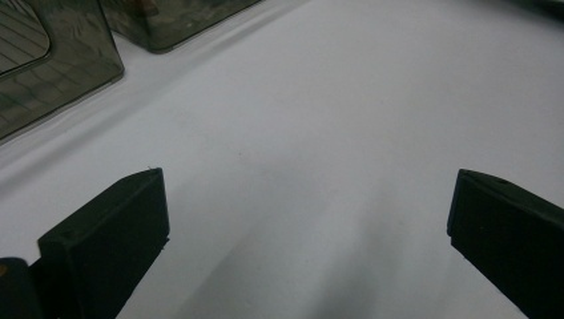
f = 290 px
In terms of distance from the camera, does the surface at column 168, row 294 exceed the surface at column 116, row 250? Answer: Yes
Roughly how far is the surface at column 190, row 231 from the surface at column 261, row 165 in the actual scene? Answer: Roughly 50 mm
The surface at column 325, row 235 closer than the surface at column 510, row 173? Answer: Yes
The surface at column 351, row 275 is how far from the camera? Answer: Roughly 124 mm
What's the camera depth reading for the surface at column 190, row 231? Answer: Roughly 130 mm
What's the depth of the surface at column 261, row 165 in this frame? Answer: Roughly 156 mm
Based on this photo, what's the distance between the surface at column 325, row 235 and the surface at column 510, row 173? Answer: Roughly 121 mm
